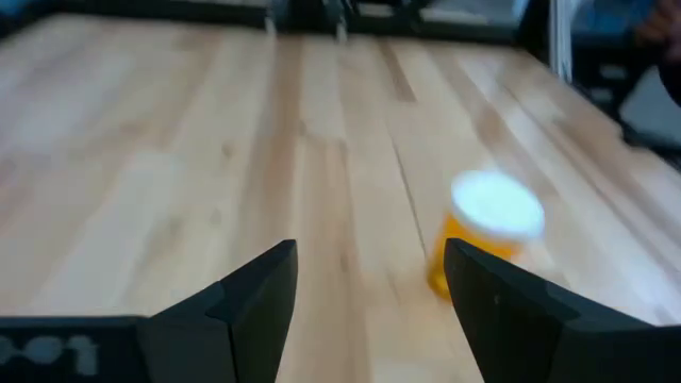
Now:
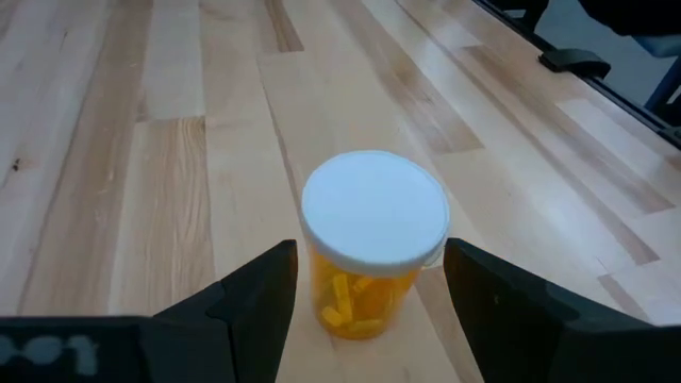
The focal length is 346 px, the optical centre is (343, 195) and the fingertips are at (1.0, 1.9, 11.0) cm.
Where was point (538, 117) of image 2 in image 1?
[614, 183]
